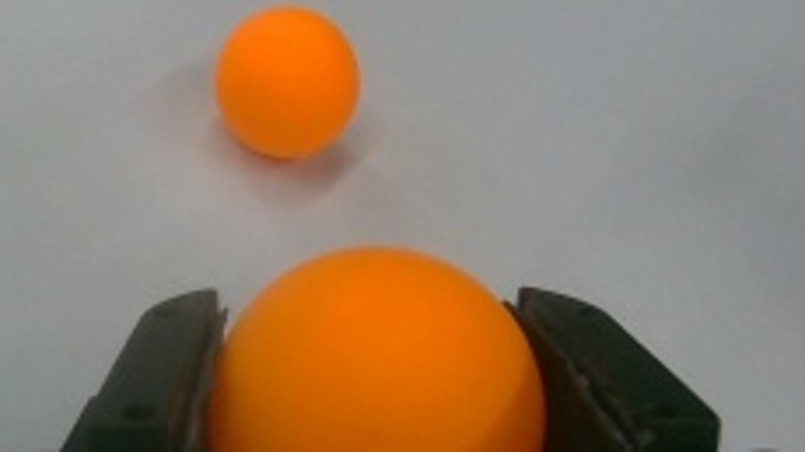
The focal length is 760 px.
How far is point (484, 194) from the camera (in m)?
0.233
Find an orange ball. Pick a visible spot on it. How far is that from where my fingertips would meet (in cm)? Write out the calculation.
Where the fingertips would meet: at (359, 355), depth ~ 11.4 cm
Orange ball: at (285, 68), depth ~ 19.4 cm
Forward = object depth - fingertip depth = 19.4 - 11.4 = 8.0 cm
Right of the fingertips ~ -1.2 cm
Down from the fingertips ~ -6.8 cm
Total distance = sqrt(forward**2 + right**2 + down**2) = sqrt(8.0**2 + (-1.2)**2 + (-6.8)**2) = 10.6 cm
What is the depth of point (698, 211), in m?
0.252
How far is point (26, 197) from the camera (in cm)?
19.5
